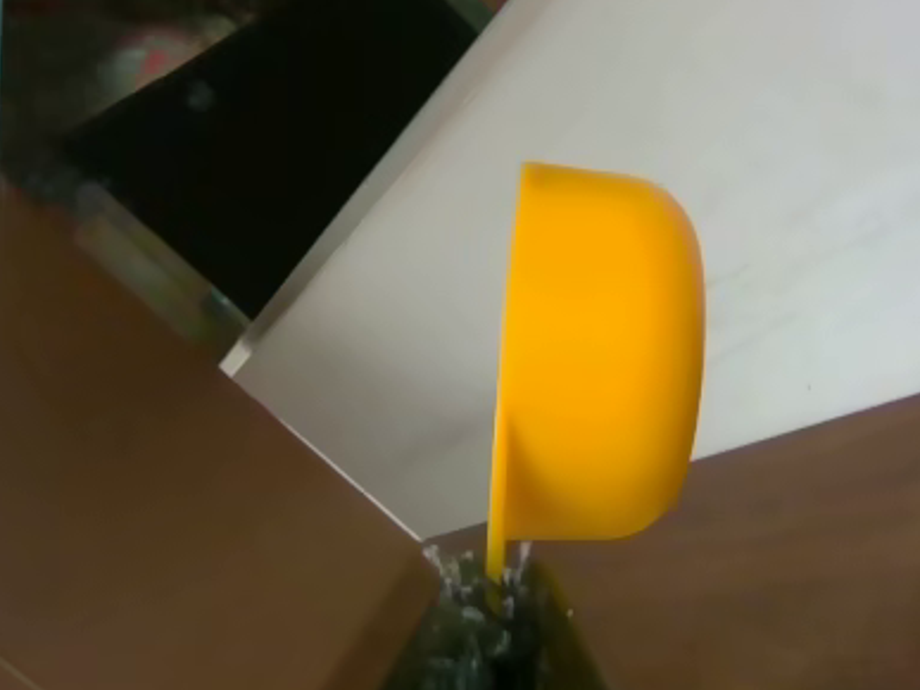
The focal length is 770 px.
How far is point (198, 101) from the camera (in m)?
1.05
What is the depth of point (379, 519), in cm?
109.8
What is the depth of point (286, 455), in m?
1.07
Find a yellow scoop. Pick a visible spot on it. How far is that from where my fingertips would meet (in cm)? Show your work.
Where the fingertips would meet: at (507, 594), depth: about 9.5 cm
Yellow scoop: at (602, 339), depth: about 10.4 cm
Ahead = object depth - fingertip depth = 10.4 - 9.5 = 0.9 cm
Right of the fingertips: about 1.3 cm
Down from the fingertips: about -3.1 cm
Straight-line distance = sqrt(ahead^2 + right^2 + down^2) = sqrt(0.9^2 + 1.3^2 + (-3.1)^2) = 3.5 cm
